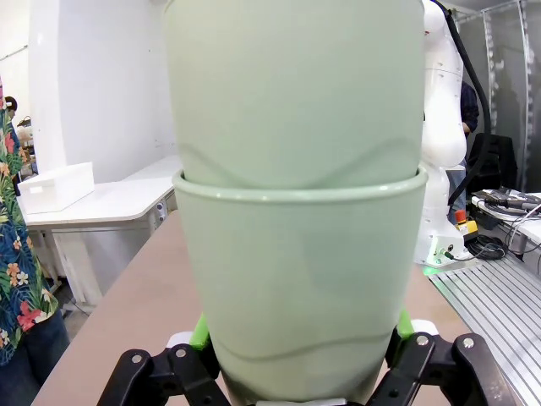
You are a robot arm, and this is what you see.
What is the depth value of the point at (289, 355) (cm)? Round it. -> 8
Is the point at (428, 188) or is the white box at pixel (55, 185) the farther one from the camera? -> white box at pixel (55, 185)
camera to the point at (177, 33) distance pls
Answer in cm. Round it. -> 6
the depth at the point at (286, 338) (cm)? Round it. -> 8
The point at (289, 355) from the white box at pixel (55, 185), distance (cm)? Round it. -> 135
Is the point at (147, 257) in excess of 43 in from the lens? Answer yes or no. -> no
